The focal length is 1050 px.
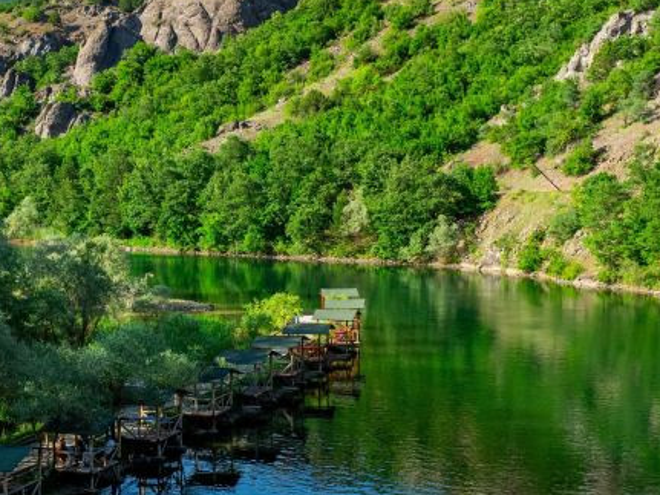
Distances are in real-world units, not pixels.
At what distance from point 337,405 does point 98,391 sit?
1850cm

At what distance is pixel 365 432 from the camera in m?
66.8

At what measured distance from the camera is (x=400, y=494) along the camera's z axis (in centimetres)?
5390

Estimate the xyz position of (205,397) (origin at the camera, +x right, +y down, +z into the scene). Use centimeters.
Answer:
(-844, 1018, 6982)

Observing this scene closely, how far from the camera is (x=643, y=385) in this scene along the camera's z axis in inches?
3207

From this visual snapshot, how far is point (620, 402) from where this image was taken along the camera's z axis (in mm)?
75658

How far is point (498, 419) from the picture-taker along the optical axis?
2744 inches

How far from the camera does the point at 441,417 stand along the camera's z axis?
70264mm

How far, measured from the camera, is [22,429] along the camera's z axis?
195 feet

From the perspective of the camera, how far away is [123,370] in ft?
217

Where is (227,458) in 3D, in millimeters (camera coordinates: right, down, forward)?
(-6170, 12651, 61630)

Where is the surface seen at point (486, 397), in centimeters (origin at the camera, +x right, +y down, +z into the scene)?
(1075, 1072, 7564)

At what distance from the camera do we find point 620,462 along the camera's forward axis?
2398 inches
